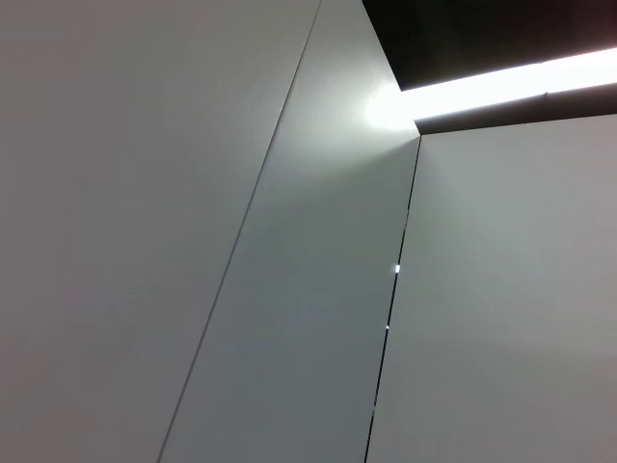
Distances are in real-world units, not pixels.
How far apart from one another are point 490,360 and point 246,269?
16.72 inches

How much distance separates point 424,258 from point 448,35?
1.493m

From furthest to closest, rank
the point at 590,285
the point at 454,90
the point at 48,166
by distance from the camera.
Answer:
the point at 454,90, the point at 590,285, the point at 48,166

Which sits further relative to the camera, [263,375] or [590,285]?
[590,285]

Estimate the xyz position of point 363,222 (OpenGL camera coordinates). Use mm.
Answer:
(94, 18, -891)

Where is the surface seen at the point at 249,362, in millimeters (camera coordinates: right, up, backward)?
(-54, -132, -606)

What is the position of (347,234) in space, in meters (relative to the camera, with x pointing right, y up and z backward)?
(0.065, -0.001, -0.835)

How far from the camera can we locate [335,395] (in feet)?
2.557

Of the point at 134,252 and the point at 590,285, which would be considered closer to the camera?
the point at 134,252

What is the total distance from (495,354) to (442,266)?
0.592ft

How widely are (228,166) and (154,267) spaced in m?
0.146

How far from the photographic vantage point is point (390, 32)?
232.8cm

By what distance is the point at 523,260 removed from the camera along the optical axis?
2.956 ft

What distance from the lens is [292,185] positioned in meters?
0.701

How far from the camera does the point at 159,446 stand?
1.596 feet

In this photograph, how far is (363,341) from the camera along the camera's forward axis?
87.0 cm

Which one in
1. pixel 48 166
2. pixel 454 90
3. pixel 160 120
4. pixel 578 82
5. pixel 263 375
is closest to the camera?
pixel 48 166

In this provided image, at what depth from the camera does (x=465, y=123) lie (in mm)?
2494

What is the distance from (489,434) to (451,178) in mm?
465

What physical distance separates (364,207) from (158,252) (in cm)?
46.0

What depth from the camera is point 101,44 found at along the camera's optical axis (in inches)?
17.86

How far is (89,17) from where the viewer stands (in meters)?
0.445
